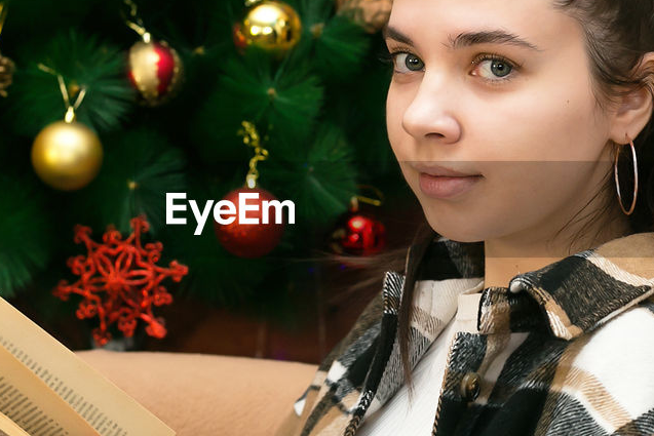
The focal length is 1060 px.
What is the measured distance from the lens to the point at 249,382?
3.80 ft

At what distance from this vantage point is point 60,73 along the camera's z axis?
1109 mm

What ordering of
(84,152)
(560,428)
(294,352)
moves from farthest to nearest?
(294,352)
(84,152)
(560,428)

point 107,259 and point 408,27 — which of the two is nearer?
point 408,27

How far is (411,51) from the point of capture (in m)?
0.71

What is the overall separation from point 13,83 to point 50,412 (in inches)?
24.6

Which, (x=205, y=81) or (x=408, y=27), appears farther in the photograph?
(x=205, y=81)

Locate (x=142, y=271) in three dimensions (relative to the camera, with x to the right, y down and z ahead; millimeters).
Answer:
(-201, 58, 1154)

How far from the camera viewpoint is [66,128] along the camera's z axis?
109 cm

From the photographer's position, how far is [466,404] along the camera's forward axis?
2.29 feet

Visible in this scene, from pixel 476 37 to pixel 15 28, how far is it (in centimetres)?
69

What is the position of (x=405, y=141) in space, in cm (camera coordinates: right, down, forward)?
(5, -5, 71)

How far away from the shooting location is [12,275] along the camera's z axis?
1.10 m

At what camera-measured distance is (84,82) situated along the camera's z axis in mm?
1104

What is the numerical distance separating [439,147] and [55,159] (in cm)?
52

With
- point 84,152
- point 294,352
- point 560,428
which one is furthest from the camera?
point 294,352

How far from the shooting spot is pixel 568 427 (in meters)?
0.62

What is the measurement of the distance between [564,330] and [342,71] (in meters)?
0.58

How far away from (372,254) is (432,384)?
402 millimetres

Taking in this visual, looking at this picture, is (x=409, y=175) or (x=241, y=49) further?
(x=241, y=49)

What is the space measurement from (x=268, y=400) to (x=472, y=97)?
0.57 m

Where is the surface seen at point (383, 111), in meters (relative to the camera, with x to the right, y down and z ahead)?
(0.06, -0.12, 1.19)

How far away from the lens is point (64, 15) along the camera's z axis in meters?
1.16
